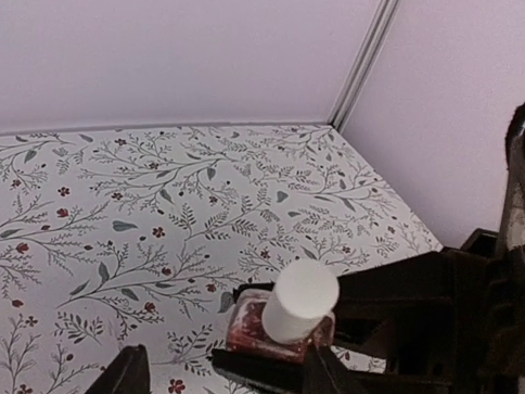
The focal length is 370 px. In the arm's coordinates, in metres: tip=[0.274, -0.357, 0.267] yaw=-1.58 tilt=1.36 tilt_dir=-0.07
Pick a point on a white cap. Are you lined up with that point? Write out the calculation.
White cap: pixel (305, 294)
Where the gripper would land if lowered straight down: below the picture
Gap right in the picture ≈ 0.011 m
Gap up in the picture ≈ 0.007 m
Picture right, in the arm's axes = (cos(yaw), sin(yaw)) = (cos(-1.58), sin(-1.58)) = (-0.009, -1.000)
Picture up, in the arm's axes = (-sin(yaw), cos(yaw)) = (1.000, -0.009)
Move = gap right · picture right + gap up · picture up = 0.011 · (-0.009, -1.000) + 0.007 · (1.000, -0.009) = (0.007, -0.011) m
New position = tip + move = (0.274, -0.357) + (0.007, -0.011) = (0.281, -0.368) m
Distance to move = √(0.007² + (-0.011)²) = 0.013 m
Lined up (within 0.02 m)? 0.013 < 0.02, so yes
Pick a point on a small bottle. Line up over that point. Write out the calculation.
Small bottle: pixel (276, 322)
Where the gripper would land if lowered straight down: below the picture
Gap right in the picture ≈ 0.009 m
Gap up in the picture ≈ 0.006 m
Picture right, in the arm's axes = (cos(yaw), sin(yaw)) = (cos(-1.58), sin(-1.58)) = (-0.009, -1.000)
Picture up, in the arm's axes = (-sin(yaw), cos(yaw)) = (1.000, -0.009)
Move = gap right · picture right + gap up · picture up = 0.009 · (-0.009, -1.000) + 0.006 · (1.000, -0.009) = (0.006, -0.009) m
New position = tip + move = (0.274, -0.357) + (0.006, -0.009) = (0.280, -0.366) m
Distance to move = √(0.006² + (-0.009)²) = 0.011 m
Lined up before moving (within 0.02 m)? 0.011 < 0.02, so yes
